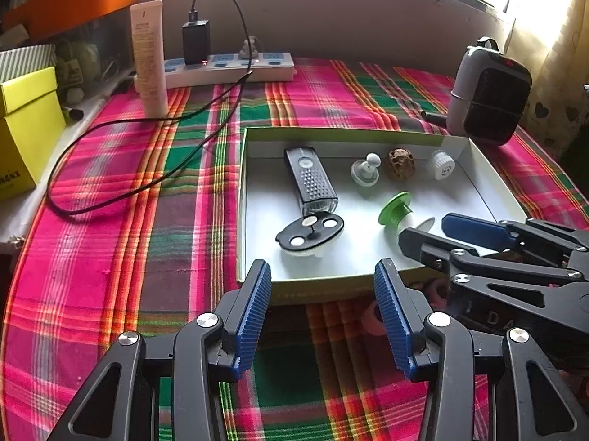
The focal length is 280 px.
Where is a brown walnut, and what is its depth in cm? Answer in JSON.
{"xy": [401, 162], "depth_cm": 24.4}
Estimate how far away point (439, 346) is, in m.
0.067
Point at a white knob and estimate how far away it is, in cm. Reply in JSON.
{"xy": [366, 169], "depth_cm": 23.5}
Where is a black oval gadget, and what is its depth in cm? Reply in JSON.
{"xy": [310, 232], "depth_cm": 18.1}
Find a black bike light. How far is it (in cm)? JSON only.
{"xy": [311, 180], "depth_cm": 21.1}
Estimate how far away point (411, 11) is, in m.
0.512
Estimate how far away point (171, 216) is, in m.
0.197
